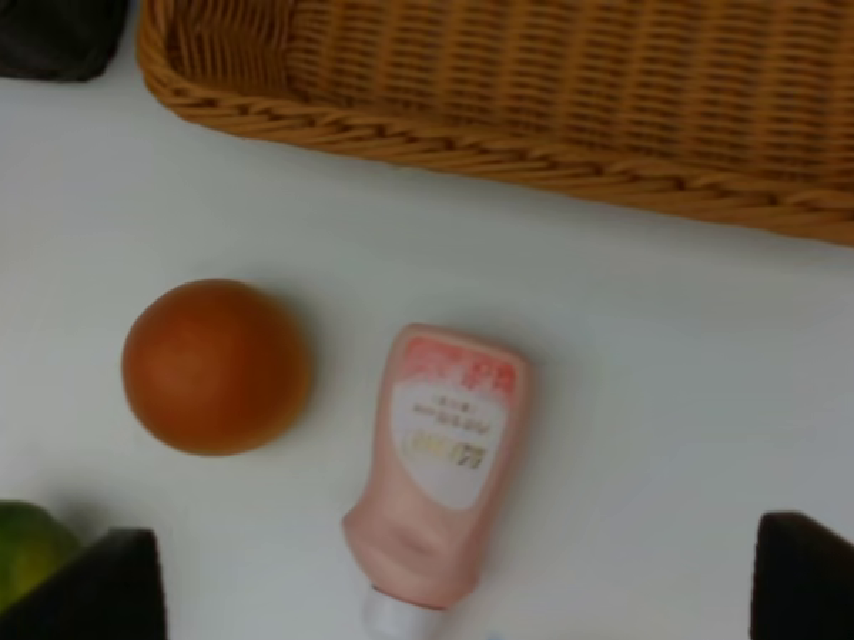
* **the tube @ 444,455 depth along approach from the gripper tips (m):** 0.17
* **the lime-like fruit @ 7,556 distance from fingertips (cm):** 24
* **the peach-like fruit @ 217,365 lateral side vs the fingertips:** left
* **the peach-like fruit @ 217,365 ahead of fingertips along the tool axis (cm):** 18
